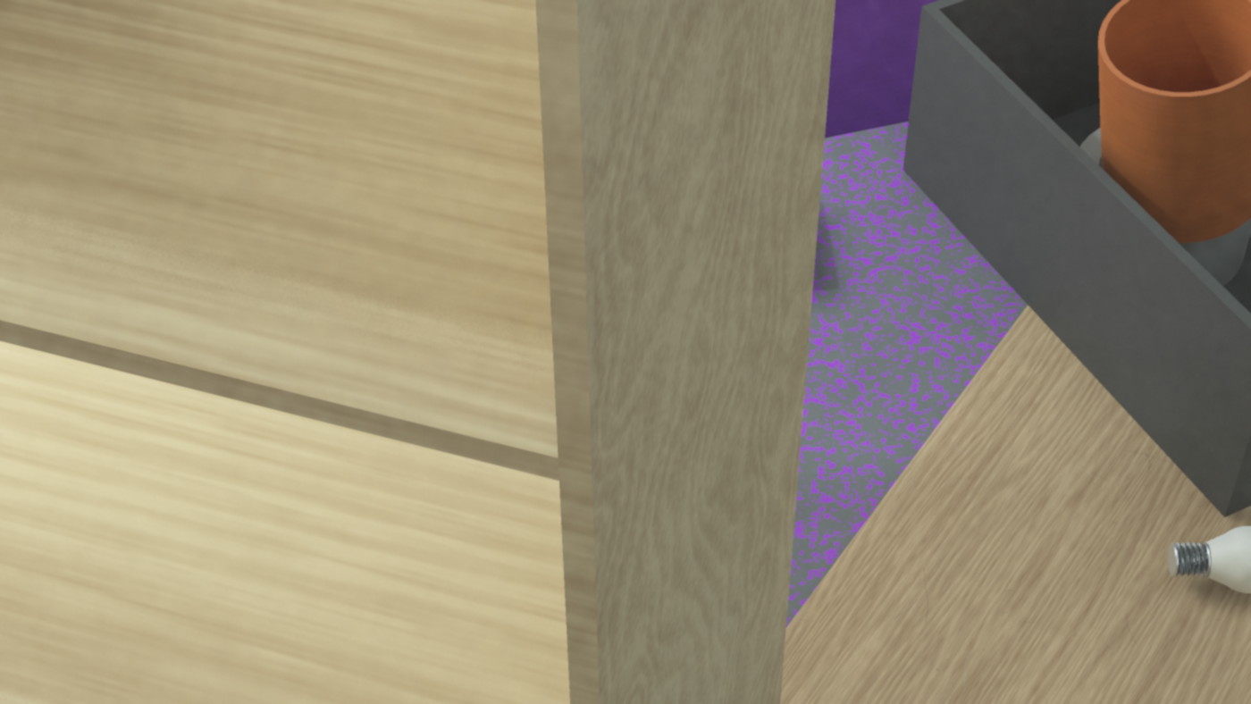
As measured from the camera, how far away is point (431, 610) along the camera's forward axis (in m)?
0.73

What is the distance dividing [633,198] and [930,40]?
29.16 inches

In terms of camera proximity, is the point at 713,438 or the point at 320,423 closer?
the point at 713,438

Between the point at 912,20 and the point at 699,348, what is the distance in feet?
3.07

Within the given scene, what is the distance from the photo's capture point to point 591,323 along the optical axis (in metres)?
0.44

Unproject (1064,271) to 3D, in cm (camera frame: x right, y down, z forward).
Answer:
(23.4, -4.3, 111.4)

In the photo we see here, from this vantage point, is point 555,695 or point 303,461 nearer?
point 555,695

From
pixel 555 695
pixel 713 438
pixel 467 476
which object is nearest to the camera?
pixel 713 438

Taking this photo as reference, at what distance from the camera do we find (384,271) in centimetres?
51.4

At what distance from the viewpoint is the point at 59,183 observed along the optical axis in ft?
1.76

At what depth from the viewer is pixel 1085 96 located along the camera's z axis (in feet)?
4.16

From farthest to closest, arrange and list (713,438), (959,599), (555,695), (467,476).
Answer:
(959,599), (467,476), (555,695), (713,438)

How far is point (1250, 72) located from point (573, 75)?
726 millimetres

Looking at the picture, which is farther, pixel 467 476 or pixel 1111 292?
pixel 1111 292

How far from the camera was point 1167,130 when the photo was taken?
3.461 ft

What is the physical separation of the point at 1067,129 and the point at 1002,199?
138 millimetres

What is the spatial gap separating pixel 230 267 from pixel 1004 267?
2.381 ft

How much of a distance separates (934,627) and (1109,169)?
275mm

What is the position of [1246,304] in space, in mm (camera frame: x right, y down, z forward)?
(344, -26, 1157)

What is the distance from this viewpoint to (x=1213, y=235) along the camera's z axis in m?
1.11

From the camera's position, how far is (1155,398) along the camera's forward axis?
42.37 inches

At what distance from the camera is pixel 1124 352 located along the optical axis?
108.8 cm

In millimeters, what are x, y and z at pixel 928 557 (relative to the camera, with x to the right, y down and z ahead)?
(151, 102, 1040)
